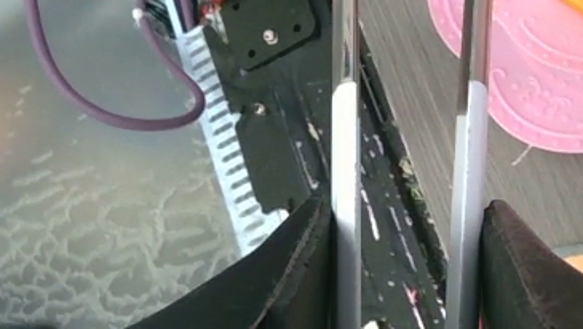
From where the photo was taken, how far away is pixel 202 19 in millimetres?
548

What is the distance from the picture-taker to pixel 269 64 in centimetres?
51.0

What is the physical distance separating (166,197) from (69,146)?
0.361 feet

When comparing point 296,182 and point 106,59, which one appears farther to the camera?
point 106,59

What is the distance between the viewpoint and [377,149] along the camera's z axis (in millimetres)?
465

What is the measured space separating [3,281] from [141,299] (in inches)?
5.65

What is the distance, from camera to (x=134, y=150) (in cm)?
56.8

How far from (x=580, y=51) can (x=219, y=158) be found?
0.30 meters

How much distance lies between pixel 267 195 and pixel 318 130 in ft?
0.19

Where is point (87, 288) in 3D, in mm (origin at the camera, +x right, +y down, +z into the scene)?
(-154, 95, 579)

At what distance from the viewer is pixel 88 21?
1.993 feet

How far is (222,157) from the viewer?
0.53 meters

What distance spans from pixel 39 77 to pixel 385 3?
12.57 inches

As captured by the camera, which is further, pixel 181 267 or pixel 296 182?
pixel 181 267

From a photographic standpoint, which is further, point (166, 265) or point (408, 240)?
point (166, 265)

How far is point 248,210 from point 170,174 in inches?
2.97

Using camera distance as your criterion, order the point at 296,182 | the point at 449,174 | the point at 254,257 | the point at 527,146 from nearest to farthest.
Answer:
the point at 254,257, the point at 527,146, the point at 449,174, the point at 296,182

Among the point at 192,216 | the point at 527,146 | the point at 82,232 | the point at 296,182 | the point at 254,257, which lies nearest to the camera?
the point at 254,257

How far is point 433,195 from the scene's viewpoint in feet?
1.45

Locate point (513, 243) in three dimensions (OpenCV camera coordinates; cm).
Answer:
(3.5, 1.3, 10.6)

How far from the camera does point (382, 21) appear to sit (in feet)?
1.54

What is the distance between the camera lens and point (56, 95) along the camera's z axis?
61.6cm

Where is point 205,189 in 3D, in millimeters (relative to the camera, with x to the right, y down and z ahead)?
(-61, 17, 530)
